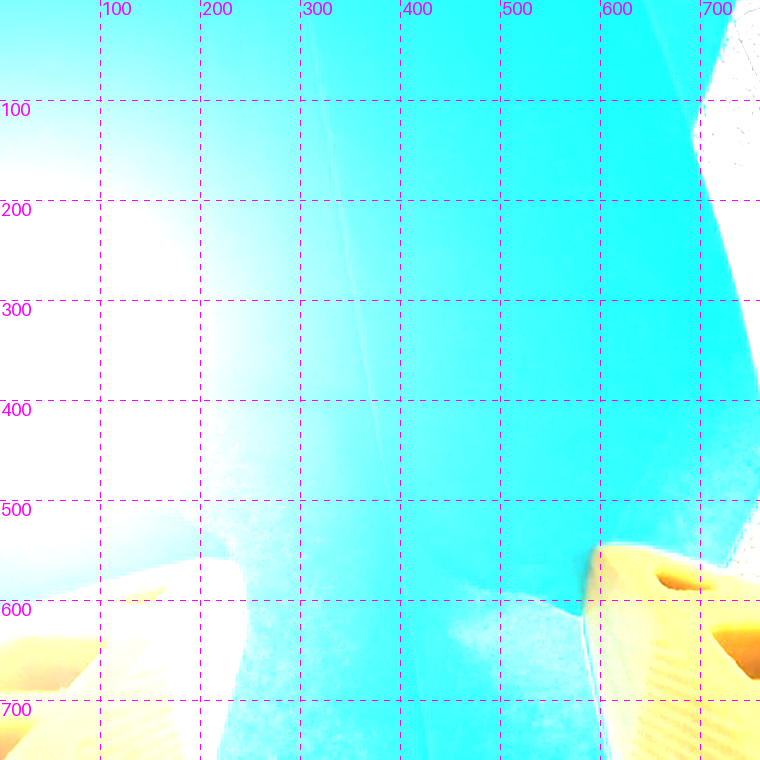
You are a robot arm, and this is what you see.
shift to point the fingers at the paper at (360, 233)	left 0.2 inches and up 1.7 inches
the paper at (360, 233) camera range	3.2 inches
